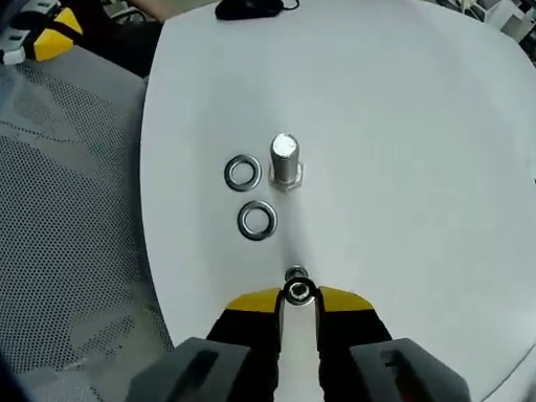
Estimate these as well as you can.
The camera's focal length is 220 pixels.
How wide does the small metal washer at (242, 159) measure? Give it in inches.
around 1.4 in
